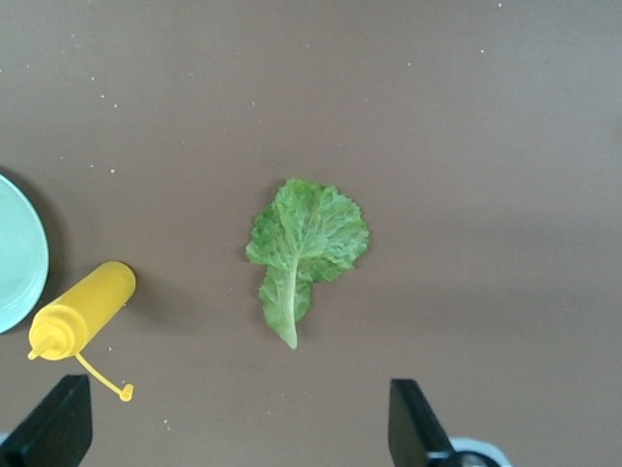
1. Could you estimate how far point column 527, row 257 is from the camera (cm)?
It's roughly 55.8cm from the lens.
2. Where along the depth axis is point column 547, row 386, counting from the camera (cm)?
Depth: 59.6cm.
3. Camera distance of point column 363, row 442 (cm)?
Maybe 60.5cm.
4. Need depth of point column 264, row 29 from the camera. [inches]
Its depth is about 19.3in.
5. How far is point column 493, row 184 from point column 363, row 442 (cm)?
The distance is about 32.6cm.
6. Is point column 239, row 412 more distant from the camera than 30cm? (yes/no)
yes
